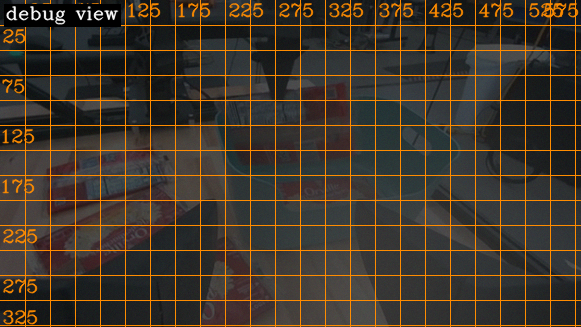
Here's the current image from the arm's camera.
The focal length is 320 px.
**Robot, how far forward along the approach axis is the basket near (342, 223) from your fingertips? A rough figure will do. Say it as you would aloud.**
Twenty-two centimetres

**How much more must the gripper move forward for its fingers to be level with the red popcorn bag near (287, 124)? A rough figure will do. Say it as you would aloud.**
Thirty-two centimetres

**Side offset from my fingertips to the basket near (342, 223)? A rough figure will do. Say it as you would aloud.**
Eight centimetres to the right

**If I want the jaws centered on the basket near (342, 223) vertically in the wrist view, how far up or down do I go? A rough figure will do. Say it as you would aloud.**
Fifteen centimetres down

